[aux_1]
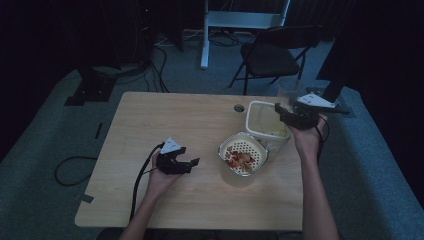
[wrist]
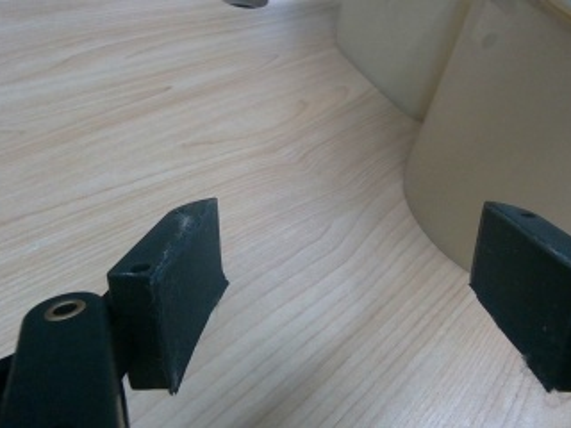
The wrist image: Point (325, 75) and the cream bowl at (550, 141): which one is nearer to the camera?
Of point (325, 75) and the cream bowl at (550, 141), nearest the camera position is the cream bowl at (550, 141).
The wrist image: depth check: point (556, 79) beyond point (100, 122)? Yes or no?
no
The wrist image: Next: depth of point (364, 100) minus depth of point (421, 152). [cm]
Depth-wise, point (364, 100) exceeds point (421, 152) by 7.4 cm.
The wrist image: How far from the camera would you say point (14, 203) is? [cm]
The camera sees point (14, 203) at a depth of 19.7 cm.
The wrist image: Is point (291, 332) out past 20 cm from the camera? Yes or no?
no
